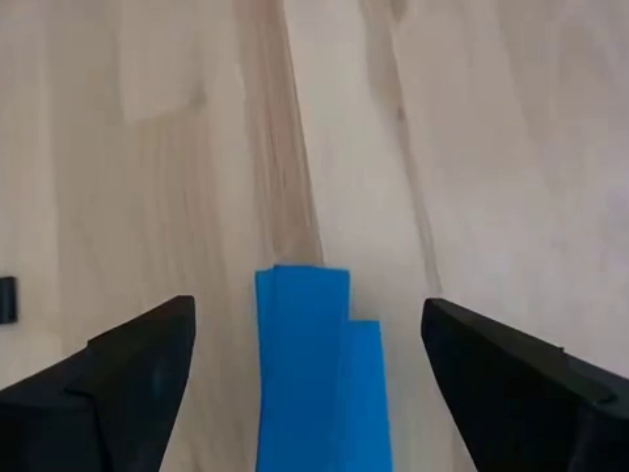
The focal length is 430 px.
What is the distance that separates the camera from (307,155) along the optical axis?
0.198 meters

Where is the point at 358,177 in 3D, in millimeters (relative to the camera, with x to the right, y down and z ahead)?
(19, -26, 193)

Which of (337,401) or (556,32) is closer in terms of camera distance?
(337,401)

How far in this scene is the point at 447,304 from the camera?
104 millimetres

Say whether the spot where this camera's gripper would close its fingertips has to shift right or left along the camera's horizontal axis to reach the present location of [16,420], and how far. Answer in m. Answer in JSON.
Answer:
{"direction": "left", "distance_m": 0.029}

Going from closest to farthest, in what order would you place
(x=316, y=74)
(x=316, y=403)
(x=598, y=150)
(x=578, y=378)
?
(x=578, y=378), (x=316, y=403), (x=598, y=150), (x=316, y=74)

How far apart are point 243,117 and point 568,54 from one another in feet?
0.470

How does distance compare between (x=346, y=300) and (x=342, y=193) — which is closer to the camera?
(x=346, y=300)

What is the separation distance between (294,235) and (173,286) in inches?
2.51

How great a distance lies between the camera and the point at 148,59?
0.726 feet

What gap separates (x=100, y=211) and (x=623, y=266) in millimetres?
234

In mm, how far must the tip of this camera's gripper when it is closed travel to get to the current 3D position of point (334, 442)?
70

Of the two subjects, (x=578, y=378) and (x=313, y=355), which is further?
(x=313, y=355)

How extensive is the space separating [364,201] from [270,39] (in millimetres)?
96

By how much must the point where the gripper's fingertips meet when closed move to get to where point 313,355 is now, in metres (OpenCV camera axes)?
(-0.001, 0.025, 0.048)

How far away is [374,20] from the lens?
8.00 inches

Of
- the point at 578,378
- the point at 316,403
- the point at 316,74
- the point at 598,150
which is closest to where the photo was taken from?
the point at 578,378

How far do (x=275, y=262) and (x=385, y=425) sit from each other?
8.0 cm

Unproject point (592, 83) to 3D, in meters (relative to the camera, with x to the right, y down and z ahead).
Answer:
(0.113, -0.062, 0.184)

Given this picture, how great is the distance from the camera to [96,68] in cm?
22.7

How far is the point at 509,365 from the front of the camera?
0.257ft

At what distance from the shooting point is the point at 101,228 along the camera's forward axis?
211 mm

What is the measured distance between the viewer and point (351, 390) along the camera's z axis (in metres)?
0.162

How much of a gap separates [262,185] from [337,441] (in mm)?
113

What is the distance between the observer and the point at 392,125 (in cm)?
19.4

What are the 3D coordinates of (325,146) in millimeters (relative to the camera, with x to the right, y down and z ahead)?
(5, -41, 198)

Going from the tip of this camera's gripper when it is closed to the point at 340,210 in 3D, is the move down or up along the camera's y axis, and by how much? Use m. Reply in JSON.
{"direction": "up", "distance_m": 0.031}
